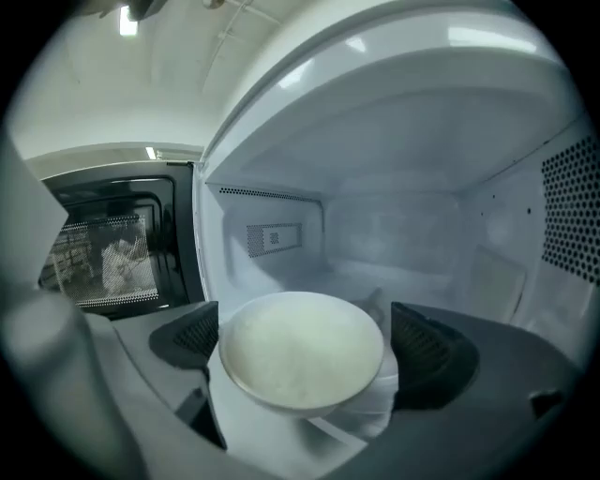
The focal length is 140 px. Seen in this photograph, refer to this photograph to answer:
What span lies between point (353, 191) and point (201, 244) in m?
0.279

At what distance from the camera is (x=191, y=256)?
0.471 feet

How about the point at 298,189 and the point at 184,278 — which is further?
the point at 298,189

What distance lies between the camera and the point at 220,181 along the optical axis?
0.141 meters

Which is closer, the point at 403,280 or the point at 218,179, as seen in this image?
the point at 218,179

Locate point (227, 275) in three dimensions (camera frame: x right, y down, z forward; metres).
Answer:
(-0.098, 0.048, 0.175)

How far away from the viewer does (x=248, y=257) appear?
0.226m

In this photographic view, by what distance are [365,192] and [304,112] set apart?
0.250 metres

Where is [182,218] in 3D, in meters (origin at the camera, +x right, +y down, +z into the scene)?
(-0.132, -0.023, 0.131)

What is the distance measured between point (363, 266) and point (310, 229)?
14.7 centimetres

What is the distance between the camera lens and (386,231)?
0.260 metres

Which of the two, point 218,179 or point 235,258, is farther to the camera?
point 235,258

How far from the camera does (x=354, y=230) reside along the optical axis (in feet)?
0.997

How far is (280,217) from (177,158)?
18.4 centimetres

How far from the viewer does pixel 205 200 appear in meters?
0.139

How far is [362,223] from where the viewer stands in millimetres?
291

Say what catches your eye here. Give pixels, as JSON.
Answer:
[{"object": "microwave", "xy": [442, 216]}]

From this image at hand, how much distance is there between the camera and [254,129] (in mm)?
60
